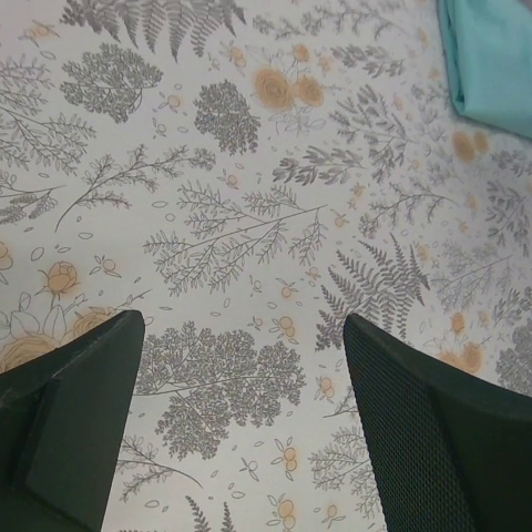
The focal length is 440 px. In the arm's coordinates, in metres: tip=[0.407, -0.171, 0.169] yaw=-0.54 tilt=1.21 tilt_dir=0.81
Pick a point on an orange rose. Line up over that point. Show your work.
Orange rose: pixel (29, 348)
Where the gripper would land: (123, 352)
Gap right in the picture ≈ -0.053 m
Gap up in the picture ≈ 0.000 m
Picture right, in the arm's axes = (cos(yaw), sin(yaw)) = (cos(-0.54), sin(-0.54)) = (0.858, -0.514)
Picture up, in the arm's axes = (-sin(yaw), cos(yaw)) = (0.514, 0.858)
Move = gap right × picture right + gap up × picture up = -0.053 × (0.858, -0.514) + 0.000 × (0.514, 0.858) = (-0.045, 0.027) m
Target = tip + move = (0.407, -0.171) + (-0.045, 0.027) = (0.362, -0.144) m
Length of the move = √((-0.045)² + 0.027²) = 0.052 m
Lined up before the move (within 0.02 m)? 0.052 ≥ 0.02, so no
